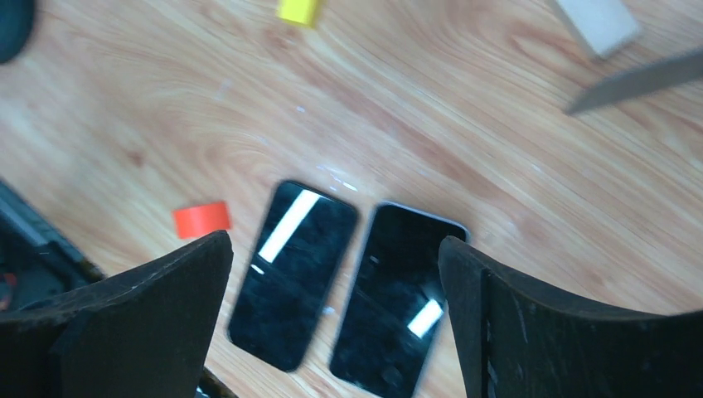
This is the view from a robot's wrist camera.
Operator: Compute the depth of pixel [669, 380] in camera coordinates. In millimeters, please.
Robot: around 44mm
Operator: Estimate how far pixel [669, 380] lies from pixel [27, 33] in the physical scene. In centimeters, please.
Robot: around 47.8cm
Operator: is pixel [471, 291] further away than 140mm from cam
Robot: no
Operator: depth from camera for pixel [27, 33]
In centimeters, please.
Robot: around 33.1cm
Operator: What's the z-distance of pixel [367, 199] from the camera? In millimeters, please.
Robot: around 265mm
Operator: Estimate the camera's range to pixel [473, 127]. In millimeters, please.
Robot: around 242mm
